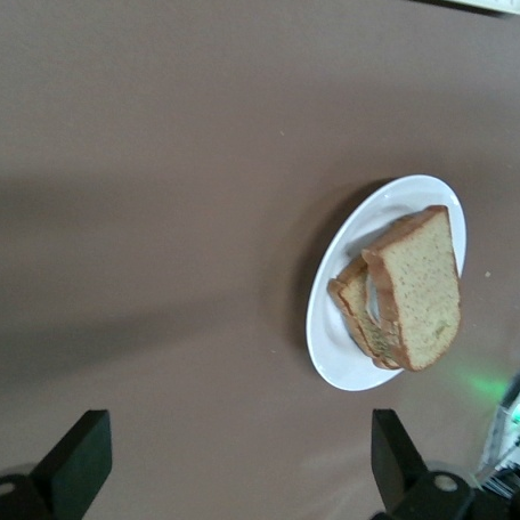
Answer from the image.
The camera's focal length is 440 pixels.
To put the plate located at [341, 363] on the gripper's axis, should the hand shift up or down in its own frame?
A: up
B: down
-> B
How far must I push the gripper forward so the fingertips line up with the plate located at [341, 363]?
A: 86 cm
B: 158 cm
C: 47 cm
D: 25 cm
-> D
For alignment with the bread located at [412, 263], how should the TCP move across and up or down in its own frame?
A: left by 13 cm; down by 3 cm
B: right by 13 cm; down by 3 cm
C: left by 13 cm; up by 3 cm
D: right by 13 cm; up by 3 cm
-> D
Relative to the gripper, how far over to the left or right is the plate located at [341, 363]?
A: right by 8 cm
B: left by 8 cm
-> A
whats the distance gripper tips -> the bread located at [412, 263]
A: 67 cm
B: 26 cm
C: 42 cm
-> B
